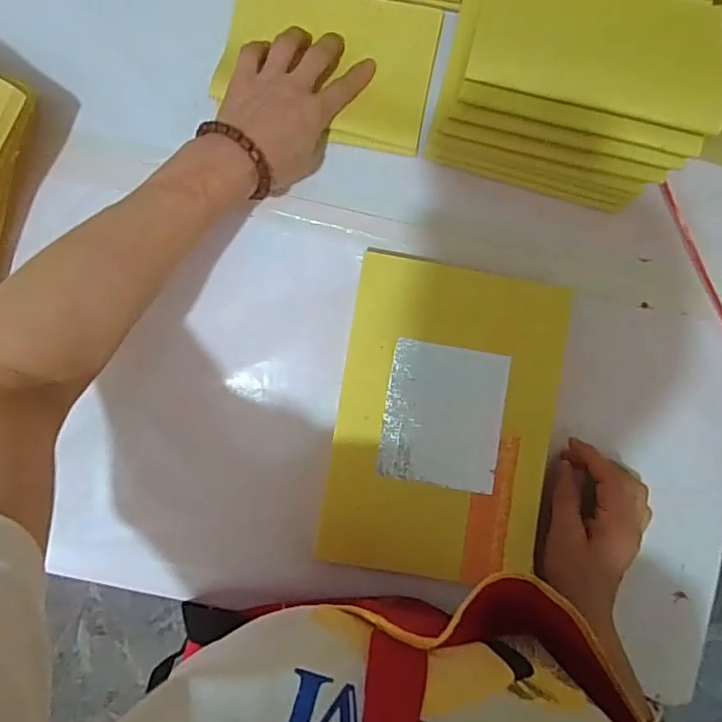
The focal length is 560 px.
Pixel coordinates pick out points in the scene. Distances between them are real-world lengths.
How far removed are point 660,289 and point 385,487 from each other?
270mm

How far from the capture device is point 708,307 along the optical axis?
451 millimetres

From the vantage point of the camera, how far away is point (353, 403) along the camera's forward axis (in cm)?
42.3

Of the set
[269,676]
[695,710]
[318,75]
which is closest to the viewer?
[269,676]

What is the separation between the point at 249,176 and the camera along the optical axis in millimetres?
364

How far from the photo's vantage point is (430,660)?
0.773 feet

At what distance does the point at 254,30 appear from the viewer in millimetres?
421

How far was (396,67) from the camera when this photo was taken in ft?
1.447

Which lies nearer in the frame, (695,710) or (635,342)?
(635,342)

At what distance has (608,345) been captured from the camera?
0.466 meters

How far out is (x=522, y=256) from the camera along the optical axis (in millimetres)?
468

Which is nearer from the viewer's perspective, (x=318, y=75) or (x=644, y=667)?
(x=318, y=75)

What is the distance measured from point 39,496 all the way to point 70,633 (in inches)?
51.05

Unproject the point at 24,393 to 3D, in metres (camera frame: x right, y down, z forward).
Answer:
(-0.160, 0.015, 0.268)

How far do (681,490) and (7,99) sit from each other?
1.890 feet

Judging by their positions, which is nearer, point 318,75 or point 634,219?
point 318,75

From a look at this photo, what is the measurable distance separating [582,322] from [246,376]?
280mm

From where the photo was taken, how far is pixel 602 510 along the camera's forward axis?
41.0 cm

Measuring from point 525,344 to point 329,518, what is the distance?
19.5 centimetres

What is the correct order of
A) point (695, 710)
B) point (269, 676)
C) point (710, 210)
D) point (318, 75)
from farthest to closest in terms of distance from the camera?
1. point (695, 710)
2. point (710, 210)
3. point (318, 75)
4. point (269, 676)

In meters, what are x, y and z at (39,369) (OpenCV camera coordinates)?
(-0.158, 0.004, 0.276)

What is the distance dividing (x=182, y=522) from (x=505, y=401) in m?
0.266

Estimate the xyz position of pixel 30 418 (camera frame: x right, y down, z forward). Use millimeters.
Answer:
(-158, 27, 271)
